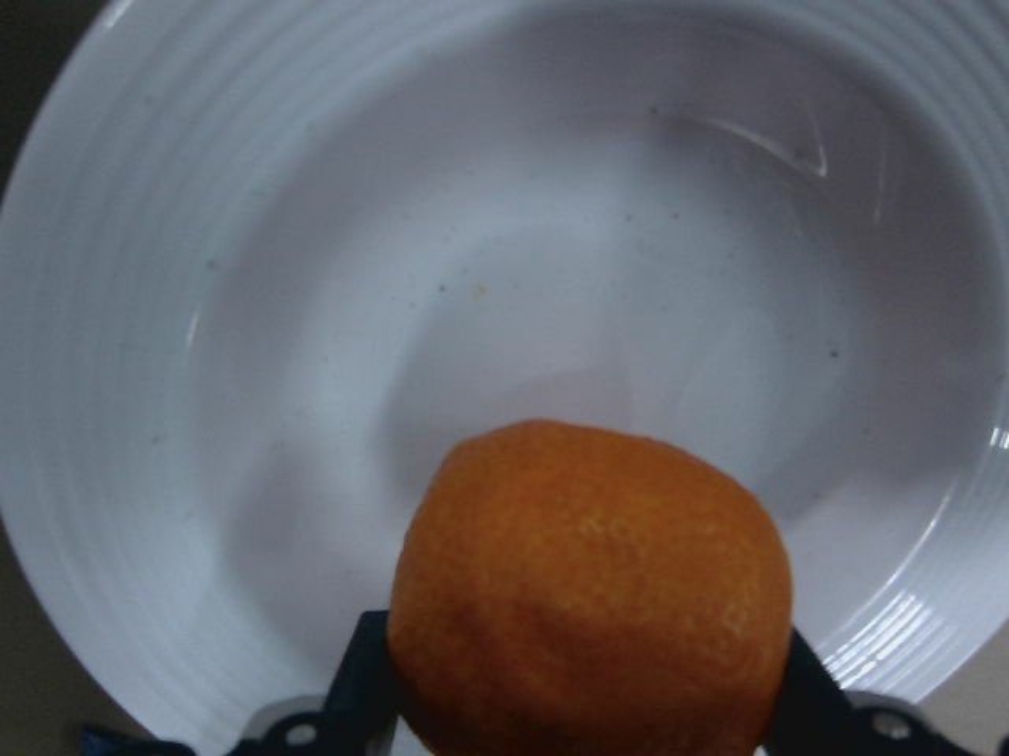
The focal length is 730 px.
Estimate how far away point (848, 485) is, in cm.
17.6
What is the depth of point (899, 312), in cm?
15.4
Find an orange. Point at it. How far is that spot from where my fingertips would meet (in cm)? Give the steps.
Where the fingertips would meet: pixel (565, 642), depth ≈ 16.0 cm
Orange: pixel (593, 583), depth ≈ 12.4 cm
Ahead = object depth - fingertip depth = 12.4 - 16.0 = -3.6 cm
Right of the fingertips ≈ 0.2 cm
Down from the fingertips ≈ -2.3 cm
Distance = sqrt(ahead^2 + right^2 + down^2) = sqrt((-3.6)^2 + 0.2^2 + (-2.3)^2) = 4.3 cm
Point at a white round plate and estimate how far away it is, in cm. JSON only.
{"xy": [320, 243], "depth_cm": 13.4}
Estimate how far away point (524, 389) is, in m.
0.165
